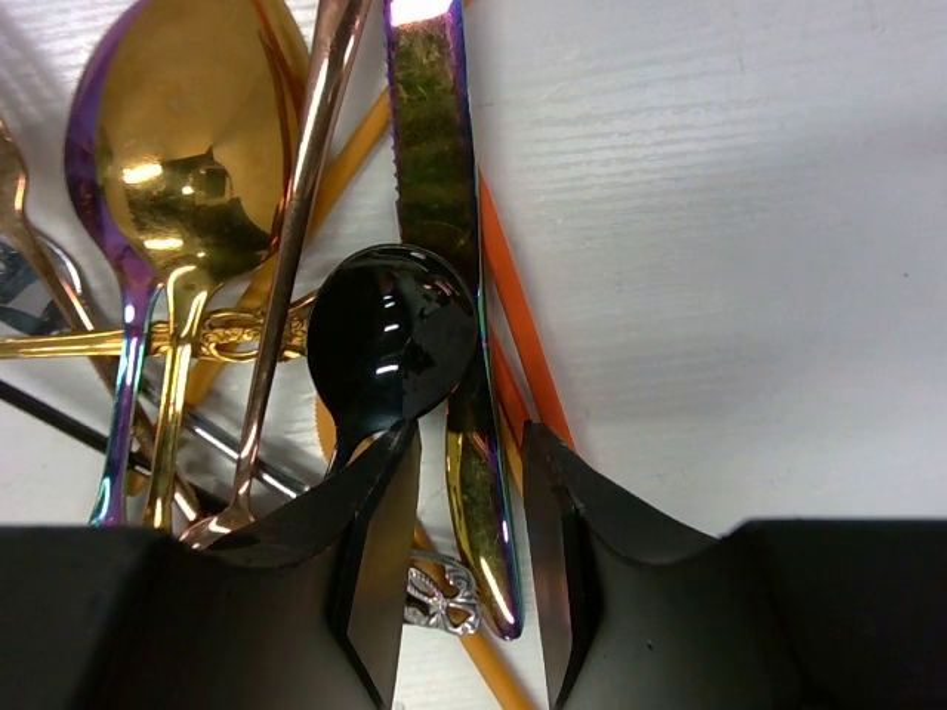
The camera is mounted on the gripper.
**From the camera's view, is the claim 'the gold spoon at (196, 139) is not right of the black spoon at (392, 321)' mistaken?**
No

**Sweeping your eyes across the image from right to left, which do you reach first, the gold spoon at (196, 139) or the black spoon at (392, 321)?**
The black spoon

